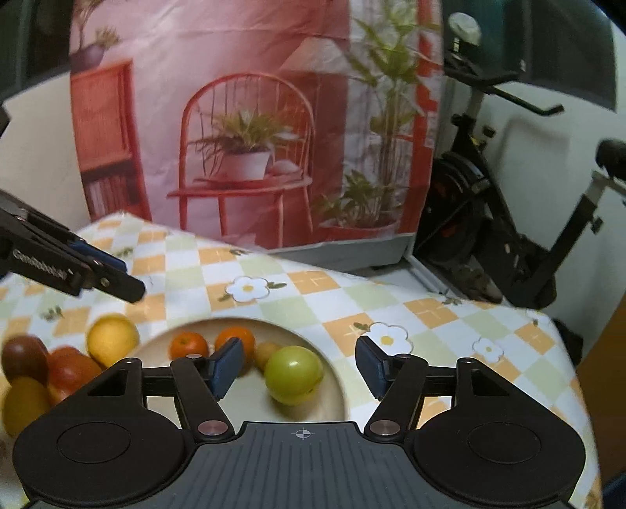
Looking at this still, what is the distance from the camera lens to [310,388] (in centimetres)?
20.4

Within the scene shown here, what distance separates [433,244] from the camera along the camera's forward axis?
121.2 centimetres

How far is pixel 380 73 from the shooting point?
781 mm

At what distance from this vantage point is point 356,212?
1.05 m

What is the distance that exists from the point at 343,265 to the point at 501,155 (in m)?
0.92

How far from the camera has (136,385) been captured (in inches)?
2.72

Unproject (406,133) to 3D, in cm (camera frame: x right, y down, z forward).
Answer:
(38.9, -51.0, 92.9)

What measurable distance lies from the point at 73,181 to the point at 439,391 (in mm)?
1313

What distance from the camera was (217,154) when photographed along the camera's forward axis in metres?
0.79

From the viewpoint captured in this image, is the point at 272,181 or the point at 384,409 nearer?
the point at 384,409

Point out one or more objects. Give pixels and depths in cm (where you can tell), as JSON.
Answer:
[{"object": "cream plate", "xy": [337, 388], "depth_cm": 21.3}, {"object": "green apple", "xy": [294, 374], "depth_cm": 20.2}, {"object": "dark fruit", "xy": [24, 358]}, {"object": "yellow fruit", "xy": [112, 339], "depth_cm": 21.7}, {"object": "printed backdrop", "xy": [250, 117], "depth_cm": 75.9}, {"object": "small brown fruit", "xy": [266, 352]}]

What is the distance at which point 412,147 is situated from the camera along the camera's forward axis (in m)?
0.96

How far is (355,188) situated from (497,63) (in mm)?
1127

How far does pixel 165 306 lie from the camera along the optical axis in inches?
13.00

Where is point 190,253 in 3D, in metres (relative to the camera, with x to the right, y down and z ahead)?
(-0.172, -0.031, 0.439)

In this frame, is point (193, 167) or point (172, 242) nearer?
point (172, 242)

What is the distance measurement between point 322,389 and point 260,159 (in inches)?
30.43

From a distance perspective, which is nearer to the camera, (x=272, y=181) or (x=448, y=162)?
(x=272, y=181)
